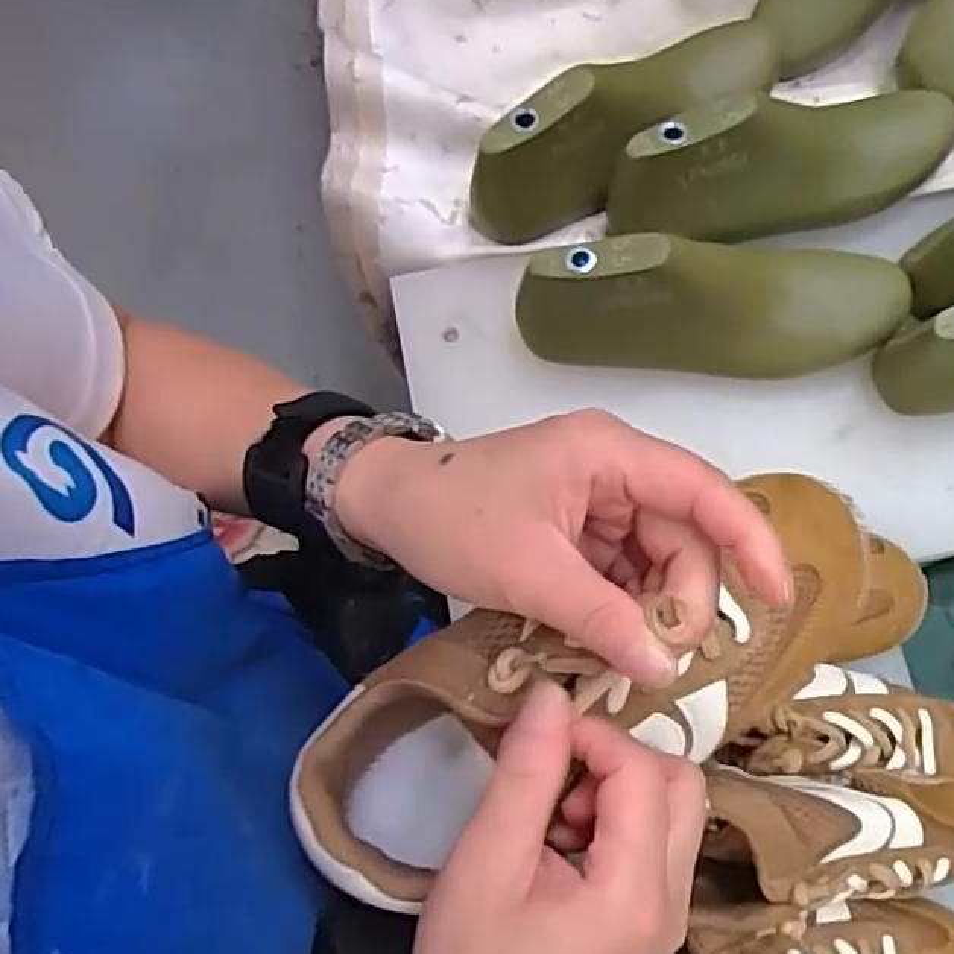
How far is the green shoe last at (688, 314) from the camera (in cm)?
50.8
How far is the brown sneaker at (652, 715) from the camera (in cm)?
30.6
